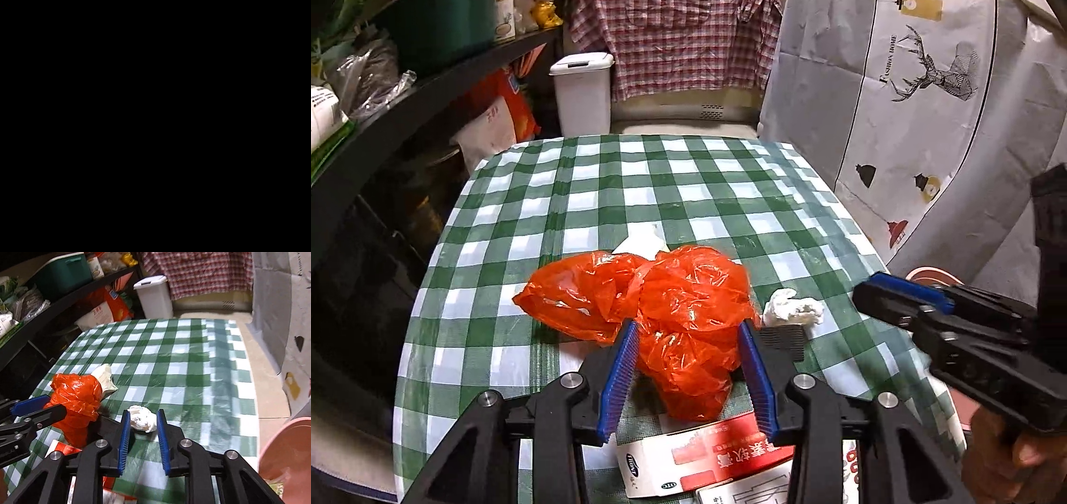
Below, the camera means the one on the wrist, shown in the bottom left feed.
real distance the surface at <186, 382> to the surface at <55, 335> - 58.8 centimeters
the surface at <157, 441> or the surface at <81, 371> farther away - the surface at <81, 371>
the surface at <159, 301> camera range - 90.1 centimeters
real distance the crumpled tissue at <143, 419> to the surface at <157, 441> - 3.5 centimeters
closer: the surface at <186, 382> or the crumpled tissue at <143, 419> - the crumpled tissue at <143, 419>
the surface at <223, 274> z-depth - 80.0 centimeters
the surface at <226, 345> z-depth - 28.2 centimeters
